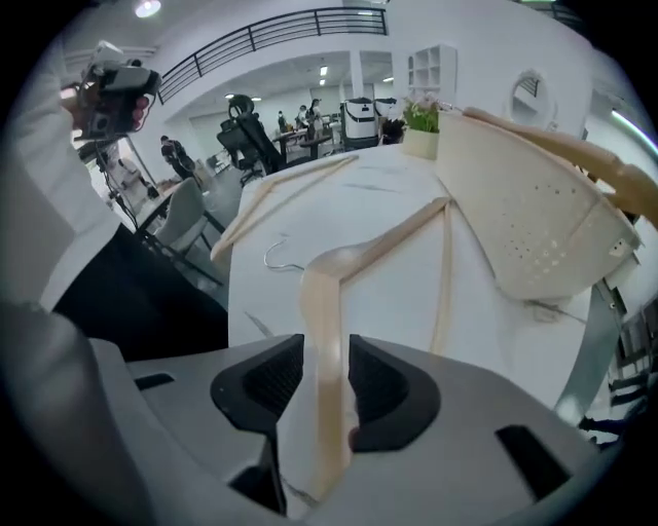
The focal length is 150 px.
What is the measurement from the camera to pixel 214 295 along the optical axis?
1087 millimetres

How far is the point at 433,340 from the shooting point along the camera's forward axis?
4.65 inches

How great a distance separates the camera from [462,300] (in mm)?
132

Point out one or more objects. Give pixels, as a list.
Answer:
- pale wooden hanger (321, 307)
- container (524, 204)

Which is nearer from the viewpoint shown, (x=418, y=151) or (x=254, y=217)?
(x=254, y=217)

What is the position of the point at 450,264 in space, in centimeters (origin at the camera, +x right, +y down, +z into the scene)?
(15.0, 0.5, 16.0)

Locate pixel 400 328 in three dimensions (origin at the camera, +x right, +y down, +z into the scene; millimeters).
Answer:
(69, 65, 132)

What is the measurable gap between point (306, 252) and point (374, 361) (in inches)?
6.36

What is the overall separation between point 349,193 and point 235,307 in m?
0.273

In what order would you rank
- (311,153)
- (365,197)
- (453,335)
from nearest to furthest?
1. (453,335)
2. (365,197)
3. (311,153)

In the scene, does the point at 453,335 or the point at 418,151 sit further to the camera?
the point at 418,151

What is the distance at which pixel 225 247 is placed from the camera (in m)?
0.238

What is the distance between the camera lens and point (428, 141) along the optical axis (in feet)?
1.072

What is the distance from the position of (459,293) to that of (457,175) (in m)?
0.204

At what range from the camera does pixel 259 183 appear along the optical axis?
0.409 meters

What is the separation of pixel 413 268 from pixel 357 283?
0.228 feet

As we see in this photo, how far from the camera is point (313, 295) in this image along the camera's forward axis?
167 millimetres

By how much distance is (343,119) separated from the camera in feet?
8.858
